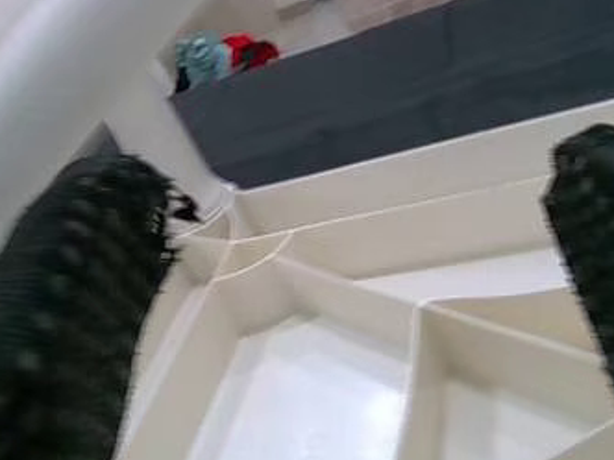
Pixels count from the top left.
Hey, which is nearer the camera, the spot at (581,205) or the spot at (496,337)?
the spot at (581,205)

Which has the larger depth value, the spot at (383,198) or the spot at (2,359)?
the spot at (383,198)

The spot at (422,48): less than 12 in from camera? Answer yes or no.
no

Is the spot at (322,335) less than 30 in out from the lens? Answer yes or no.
yes

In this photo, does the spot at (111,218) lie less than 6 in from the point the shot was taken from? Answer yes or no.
yes

